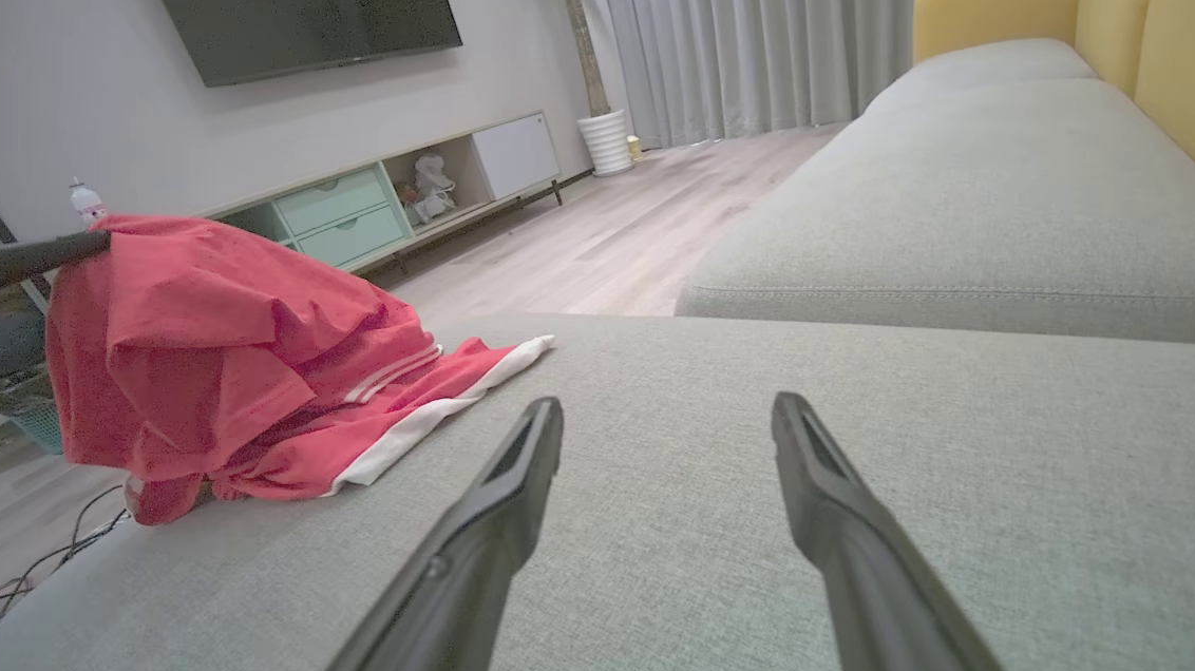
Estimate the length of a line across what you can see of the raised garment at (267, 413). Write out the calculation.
Real size ≈ 16.8 cm
Endpoints: (239, 497), (320, 262)
Size in the image = √((320 - 239)² + (497 - 262)²) = 249 px
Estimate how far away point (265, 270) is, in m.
0.35
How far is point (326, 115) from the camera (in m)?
2.13
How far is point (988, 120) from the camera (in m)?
0.83
